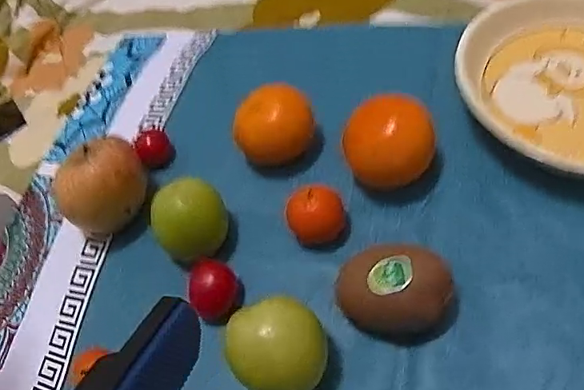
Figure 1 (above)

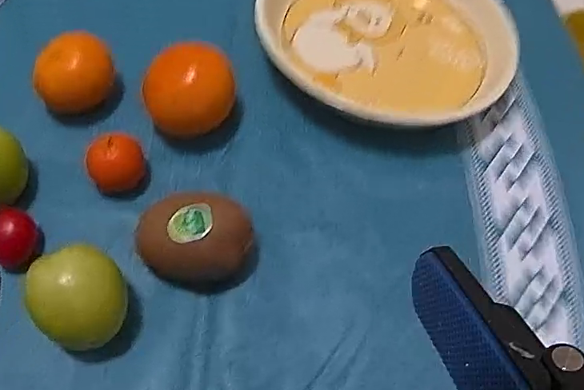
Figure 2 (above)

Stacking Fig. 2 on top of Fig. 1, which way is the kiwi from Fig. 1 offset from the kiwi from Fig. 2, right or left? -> right
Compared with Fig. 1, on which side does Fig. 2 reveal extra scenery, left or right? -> right
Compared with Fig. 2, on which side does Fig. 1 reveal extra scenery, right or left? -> left
